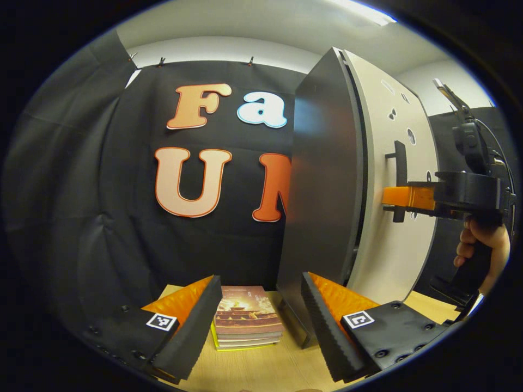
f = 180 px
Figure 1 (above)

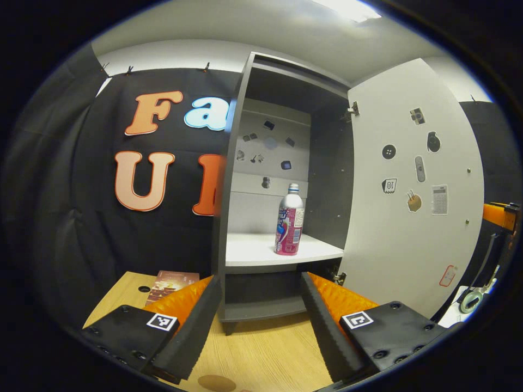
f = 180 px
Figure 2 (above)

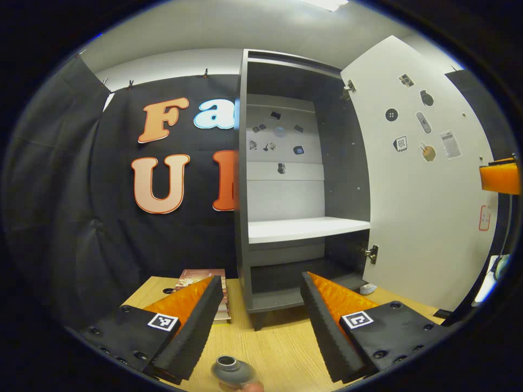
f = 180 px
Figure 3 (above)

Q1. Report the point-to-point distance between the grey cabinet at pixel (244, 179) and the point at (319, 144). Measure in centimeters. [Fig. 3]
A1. 51.2 centimetres

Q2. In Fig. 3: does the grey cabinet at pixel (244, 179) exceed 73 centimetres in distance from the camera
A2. No

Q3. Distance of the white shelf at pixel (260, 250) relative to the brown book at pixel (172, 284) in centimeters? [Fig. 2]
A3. 35.7 centimetres

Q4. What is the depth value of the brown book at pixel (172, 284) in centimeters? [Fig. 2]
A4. 47.0 centimetres

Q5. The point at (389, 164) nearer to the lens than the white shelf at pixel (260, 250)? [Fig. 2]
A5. Yes

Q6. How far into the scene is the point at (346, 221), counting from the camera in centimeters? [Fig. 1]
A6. 27.4 centimetres

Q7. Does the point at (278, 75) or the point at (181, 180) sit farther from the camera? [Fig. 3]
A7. The point at (181, 180)

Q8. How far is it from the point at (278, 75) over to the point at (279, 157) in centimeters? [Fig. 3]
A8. 36.6 centimetres

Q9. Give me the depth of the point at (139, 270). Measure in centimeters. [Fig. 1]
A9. 60.7 centimetres

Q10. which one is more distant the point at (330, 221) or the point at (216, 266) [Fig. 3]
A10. The point at (216, 266)

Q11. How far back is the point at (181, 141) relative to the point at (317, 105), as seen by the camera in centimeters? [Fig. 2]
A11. 12.1 centimetres

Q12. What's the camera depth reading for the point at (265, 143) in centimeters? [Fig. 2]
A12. 66.6 centimetres

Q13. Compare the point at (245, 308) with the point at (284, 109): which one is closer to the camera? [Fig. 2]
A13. The point at (245, 308)

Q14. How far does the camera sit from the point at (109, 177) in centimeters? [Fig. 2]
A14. 60.1 centimetres

